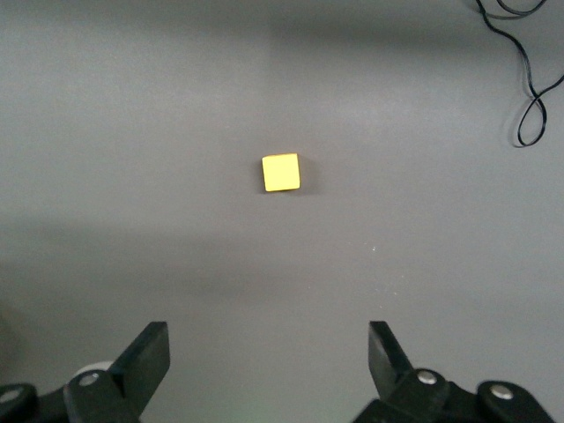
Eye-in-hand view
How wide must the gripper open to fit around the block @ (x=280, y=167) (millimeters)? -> 53 mm.
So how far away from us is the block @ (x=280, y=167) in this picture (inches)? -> 19.5 in.
